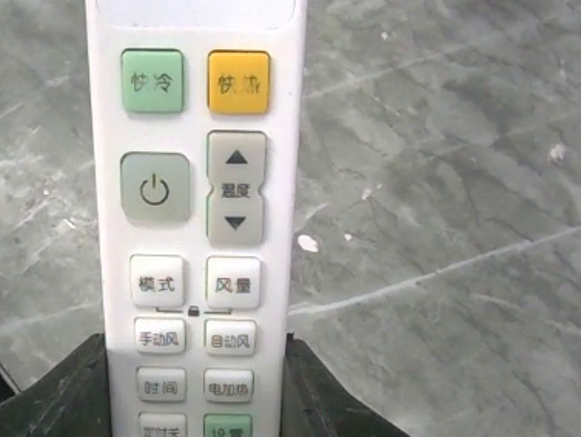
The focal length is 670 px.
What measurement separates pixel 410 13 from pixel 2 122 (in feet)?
0.552

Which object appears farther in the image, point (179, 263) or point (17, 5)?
point (17, 5)

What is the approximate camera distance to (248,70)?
0.358 feet

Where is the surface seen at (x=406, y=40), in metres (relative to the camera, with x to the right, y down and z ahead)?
(0.042, -0.065, 0.257)

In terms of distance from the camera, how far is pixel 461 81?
0.255 meters

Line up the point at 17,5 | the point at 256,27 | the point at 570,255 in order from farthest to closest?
the point at 17,5
the point at 570,255
the point at 256,27

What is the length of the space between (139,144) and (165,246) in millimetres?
19

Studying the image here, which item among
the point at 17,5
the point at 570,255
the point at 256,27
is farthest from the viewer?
the point at 17,5

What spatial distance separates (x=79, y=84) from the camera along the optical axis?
0.882 ft

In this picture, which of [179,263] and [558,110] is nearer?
[179,263]

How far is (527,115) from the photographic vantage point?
253 mm

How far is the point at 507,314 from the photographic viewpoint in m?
0.253

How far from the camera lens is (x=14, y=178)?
27.1 centimetres

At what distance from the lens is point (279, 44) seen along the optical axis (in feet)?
0.358

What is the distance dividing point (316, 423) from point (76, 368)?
4.8 cm

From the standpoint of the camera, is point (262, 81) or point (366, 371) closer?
point (262, 81)

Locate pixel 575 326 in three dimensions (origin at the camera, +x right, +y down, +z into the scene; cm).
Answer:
(10.3, 4.0, 25.1)

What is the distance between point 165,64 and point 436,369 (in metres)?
0.184

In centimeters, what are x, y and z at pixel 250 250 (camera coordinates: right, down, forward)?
(-0.7, 0.6, 12.0)

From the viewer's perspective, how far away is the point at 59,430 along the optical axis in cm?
8.8

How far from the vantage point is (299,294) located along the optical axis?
0.260 metres

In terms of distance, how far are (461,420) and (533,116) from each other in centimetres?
11.5

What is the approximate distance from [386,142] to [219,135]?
15.4 centimetres
